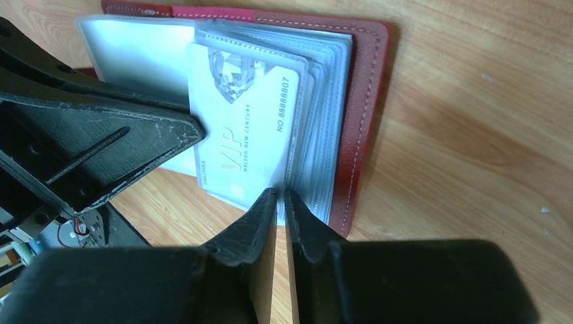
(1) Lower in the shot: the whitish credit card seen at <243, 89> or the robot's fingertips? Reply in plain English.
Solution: In the shot, the robot's fingertips appear lower than the whitish credit card seen at <243, 89>.
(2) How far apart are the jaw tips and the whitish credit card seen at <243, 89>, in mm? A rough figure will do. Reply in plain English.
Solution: Measured from the fingertips, the whitish credit card seen at <243, 89> is 55 mm away.
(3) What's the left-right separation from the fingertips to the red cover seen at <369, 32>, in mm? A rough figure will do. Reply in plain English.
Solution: The lateral offset of the red cover seen at <369, 32> from the gripper fingertips is 38 mm right.
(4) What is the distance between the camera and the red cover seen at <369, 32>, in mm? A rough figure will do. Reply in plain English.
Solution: From the viewpoint of this photo, the red cover seen at <369, 32> is 108 mm away.
